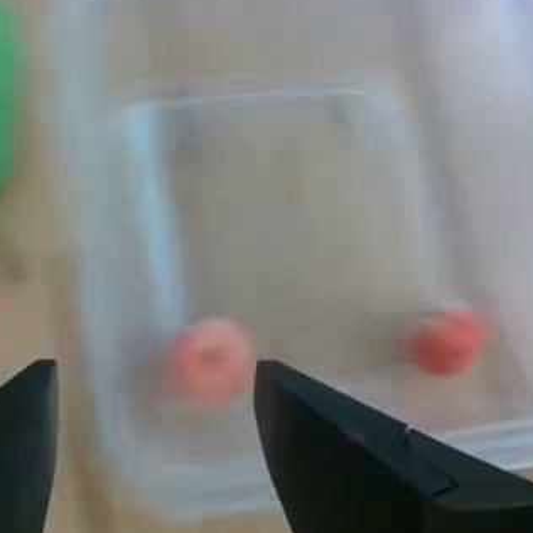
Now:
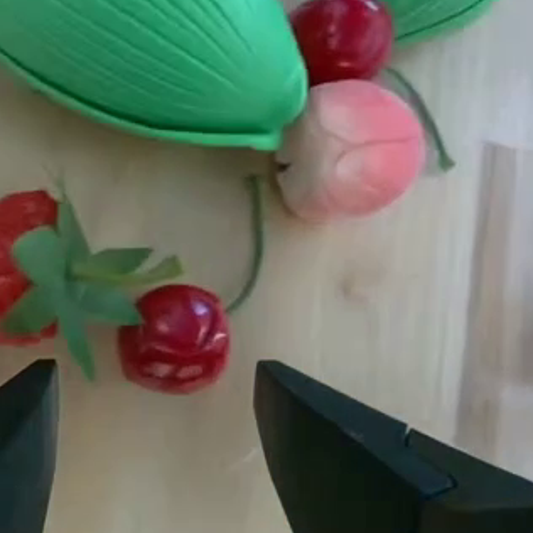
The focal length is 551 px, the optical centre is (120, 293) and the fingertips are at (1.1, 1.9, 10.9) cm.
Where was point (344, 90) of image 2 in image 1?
out of view
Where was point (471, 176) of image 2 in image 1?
[40, 279]
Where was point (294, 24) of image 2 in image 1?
out of view
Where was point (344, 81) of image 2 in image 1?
out of view
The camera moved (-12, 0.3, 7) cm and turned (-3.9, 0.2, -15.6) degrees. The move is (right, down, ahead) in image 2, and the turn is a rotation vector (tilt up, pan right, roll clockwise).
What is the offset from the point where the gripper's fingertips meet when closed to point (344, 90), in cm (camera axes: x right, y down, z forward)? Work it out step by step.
Same point in image 1: out of view, so can't triangulate
Depth ≈ 11.8 cm
Right of the camera = (x - centre x) · depth / focal length = (344 - 120) · 11.8 / 551 = 4.8 cm
Down from the camera = (y - centre y) · depth / focal length = (90 - 293) · 11.8 / 551 = -4.3 cm
Offset = (right, down, depth) - fingertips = (4.8, -4.3, 11.8) - (1.1, 1.9, 10.9) = (3.7, -6.2, 0.9) cm
If I closed now, would that point be between the fingertips? no
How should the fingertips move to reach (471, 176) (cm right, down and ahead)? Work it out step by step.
Same point in image 1: (40, 279)
Lens distortion: small
Without the rotation = (40, 279) rotated by (3.9, -0.2, 15.6) degrees = (49, 220)
Parallax in x = 49 - 471 = -422 px
Pixels from centre = 49 - 120 = -71 px
Depth = (focal length · move right - pixels from centre · move ahead) / parallax = (551 · (-12) - (-71) · 7) / (-422) = (-6612 - (-497)) / (-422) = -6115 / (-422) = 14.5 cm
Right of the camera ≈ 9.4 cm
Down from the camera ≈ -3.1 cm
Offset = (right, down, depth) - fingertips = (9.4, -3.1, 14.5) - (1.1, 1.9, 10.9) = (8.3, -5.0, 3.6) cm
If I closed now, would that point be between the fingertips? no
